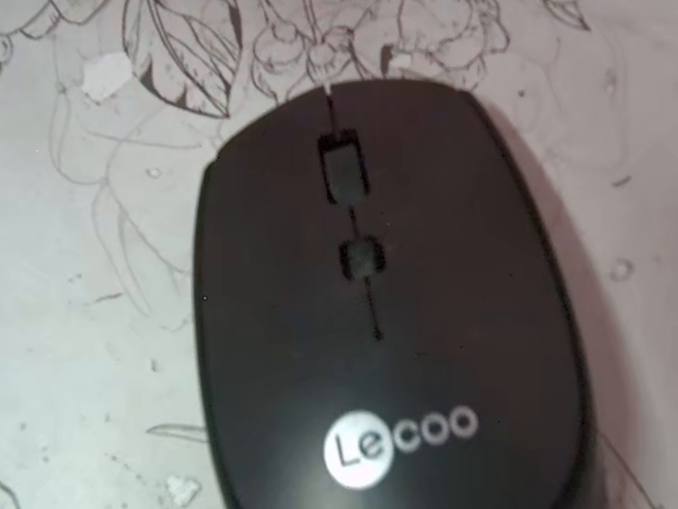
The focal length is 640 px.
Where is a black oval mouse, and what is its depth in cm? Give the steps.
Position in the image: (388, 372)
Edges: (206, 432), (581, 346)
Size in pixels = sqrt((581 - 206)^2 + (432 - 346)^2) = 385 px
Real size ≈ 5.4 cm
Depth = focal length * real size / size in pixels = 640 * 5.4 / 385 = 9.0 cm
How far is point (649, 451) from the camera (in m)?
0.111
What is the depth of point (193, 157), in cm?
13.6
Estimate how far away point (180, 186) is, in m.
0.135
